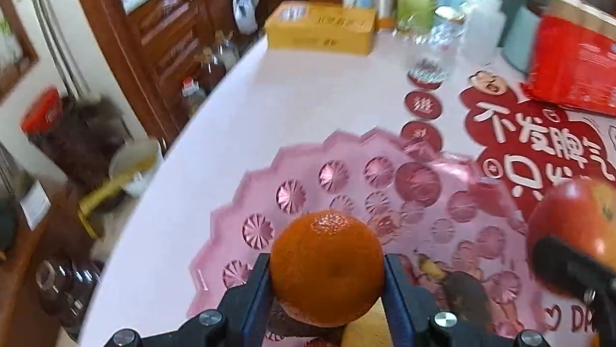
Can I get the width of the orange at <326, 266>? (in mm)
42 mm
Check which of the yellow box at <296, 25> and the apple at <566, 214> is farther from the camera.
the yellow box
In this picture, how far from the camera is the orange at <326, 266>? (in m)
0.100 m
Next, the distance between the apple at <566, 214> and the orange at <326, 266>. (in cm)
10.7 cm
